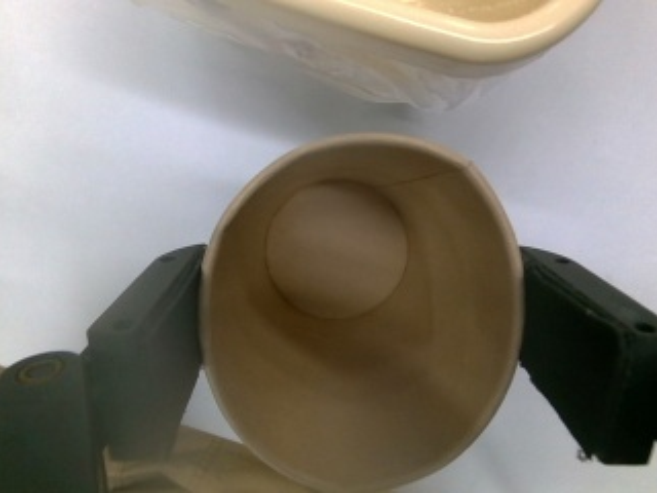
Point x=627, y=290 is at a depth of 26.8 centimeters.
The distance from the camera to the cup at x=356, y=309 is 16.8 centimeters.
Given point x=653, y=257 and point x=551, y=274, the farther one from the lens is point x=653, y=257.
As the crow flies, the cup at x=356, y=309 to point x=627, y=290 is 19.4 centimeters.
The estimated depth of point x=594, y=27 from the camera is 23.7 centimeters.
